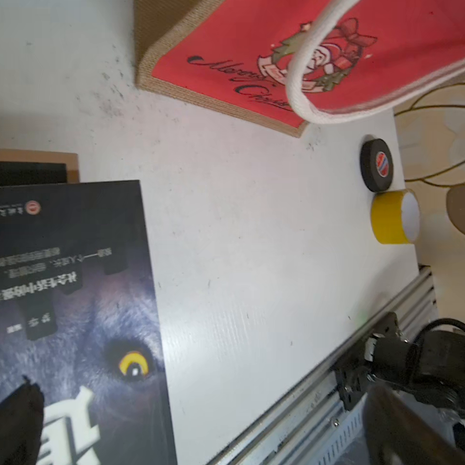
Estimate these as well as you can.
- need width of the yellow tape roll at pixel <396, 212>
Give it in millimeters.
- Just about 85 millimeters.
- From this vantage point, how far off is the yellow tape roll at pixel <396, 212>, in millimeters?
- The depth is 537 millimeters.
